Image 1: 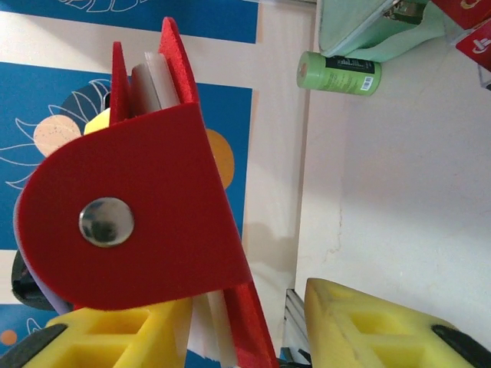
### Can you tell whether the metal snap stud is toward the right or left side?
left

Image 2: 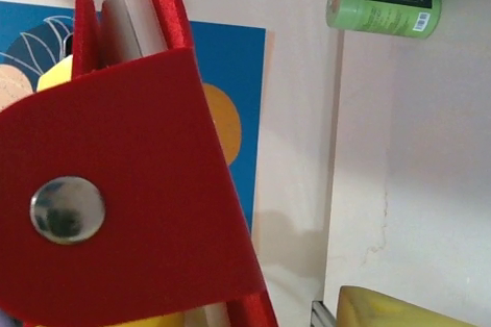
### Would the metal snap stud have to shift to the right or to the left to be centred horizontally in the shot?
right

